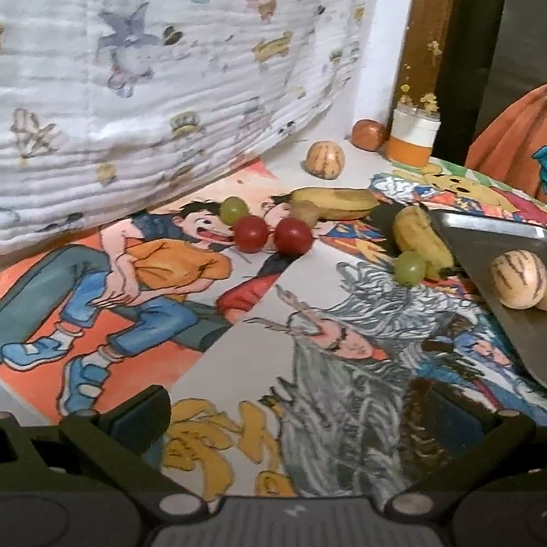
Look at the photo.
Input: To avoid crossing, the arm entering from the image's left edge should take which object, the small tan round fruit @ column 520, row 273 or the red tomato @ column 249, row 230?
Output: the red tomato
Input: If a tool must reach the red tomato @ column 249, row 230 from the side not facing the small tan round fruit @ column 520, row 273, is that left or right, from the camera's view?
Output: left
